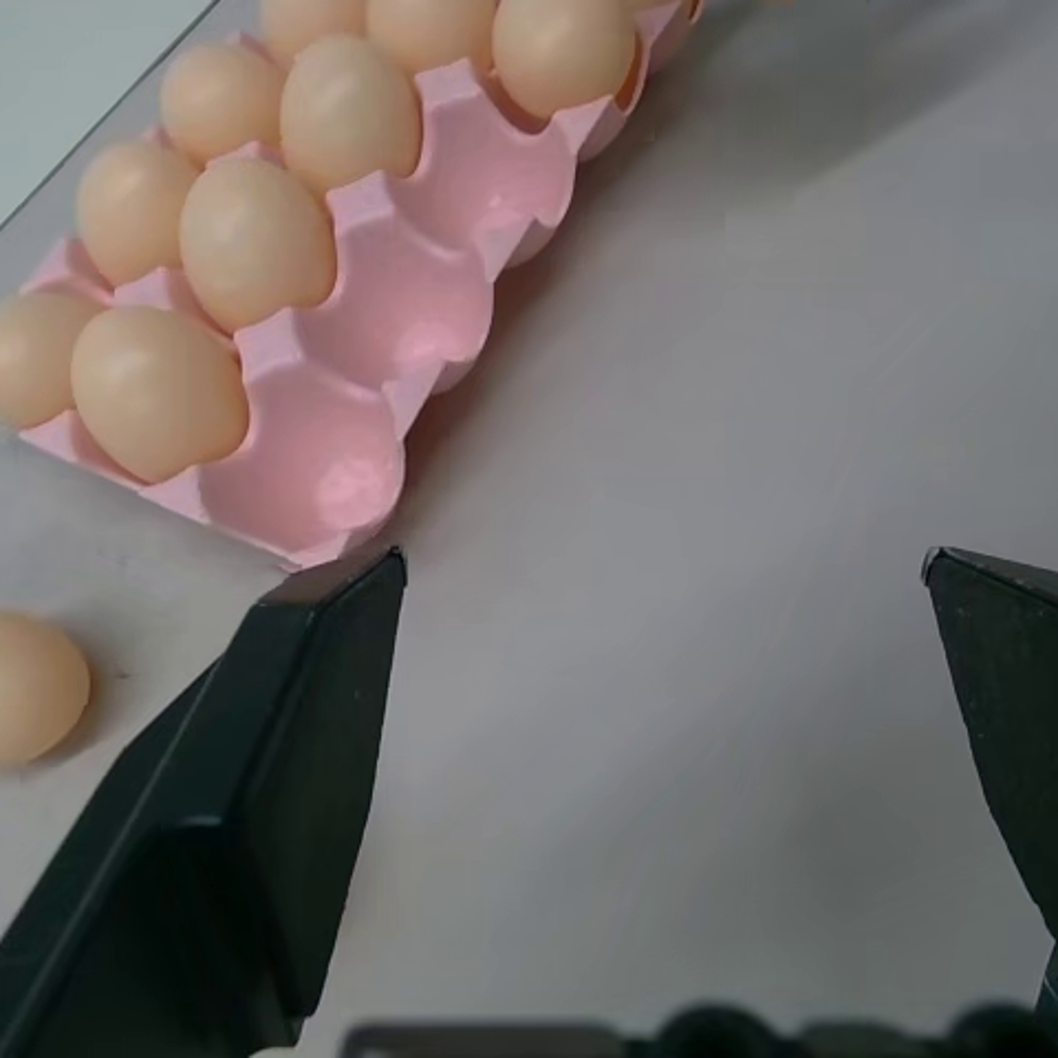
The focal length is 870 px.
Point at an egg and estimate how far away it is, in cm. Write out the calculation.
Location: (159, 397)
Endpoints: (127, 308), (188, 467)
Span in pixels = √((188 − 127)² + (467 − 308)²) = 170 px
Actual span ≈ 4.0 cm
Depth = focal length × actual span ÷ span in pixels = 870 × 4.0 ÷ 170 = 20.5 cm
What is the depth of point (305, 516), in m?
0.209
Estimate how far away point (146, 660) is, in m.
0.215
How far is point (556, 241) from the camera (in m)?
0.251
